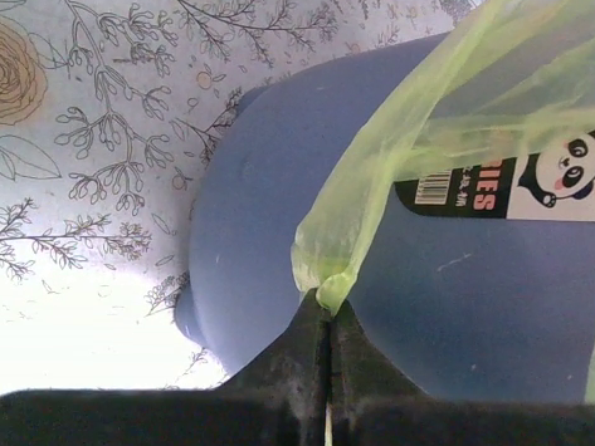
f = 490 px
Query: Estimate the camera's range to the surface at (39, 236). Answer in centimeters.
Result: 20.8
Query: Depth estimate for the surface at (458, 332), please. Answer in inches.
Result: 4.8
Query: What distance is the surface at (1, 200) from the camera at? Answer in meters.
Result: 0.197
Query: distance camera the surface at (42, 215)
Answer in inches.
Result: 8.2
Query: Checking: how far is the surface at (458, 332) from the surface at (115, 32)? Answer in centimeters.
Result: 19.3
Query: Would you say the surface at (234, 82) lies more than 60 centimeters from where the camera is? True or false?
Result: False
